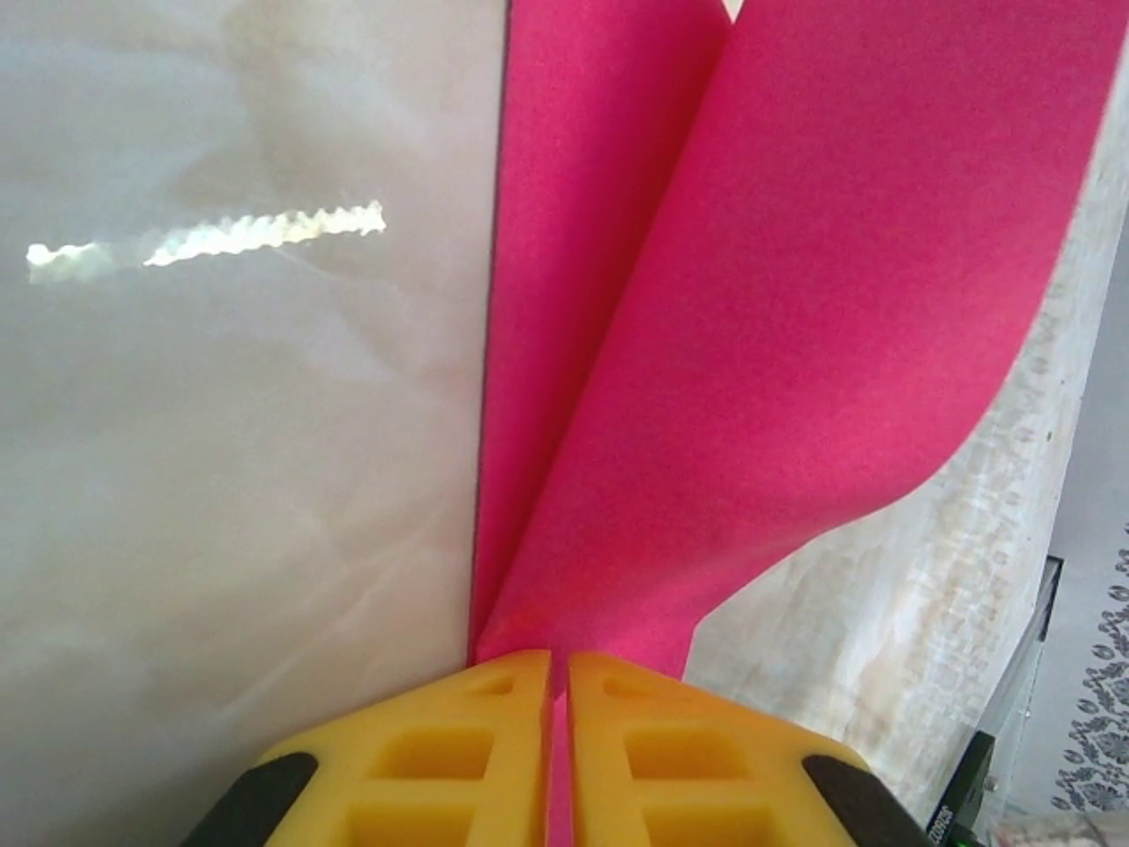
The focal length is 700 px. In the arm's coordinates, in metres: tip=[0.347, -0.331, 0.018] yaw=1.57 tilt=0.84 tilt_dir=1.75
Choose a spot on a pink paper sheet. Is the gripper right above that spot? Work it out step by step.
Pink paper sheet: at (829, 304)
Going straight down, the gripper lands at: (538, 670)
Gap right in the picture ≈ 0.025 m
Gap up in the picture ≈ 0.050 m
Picture right, in the arm's axes = (cos(yaw), sin(yaw)) = (cos(1.57), sin(1.57)) = (0.001, 1.000)
Picture up, in the arm's axes = (-sin(yaw), cos(yaw)) = (-1.000, 0.001)
Move = gap right × picture right + gap up × picture up = 0.025 × (0.001, 1.000) + 0.050 × (-1.000, 0.001) = (-0.050, 0.025) m
Goal = tip + move = (0.347, -0.331) + (-0.050, 0.025) = (0.297, -0.306) m
Distance to move = √((-0.050)² + 0.025²) = 0.056 m
Lined up (within 0.02 m)? 0.056 ≥ 0.02, so no
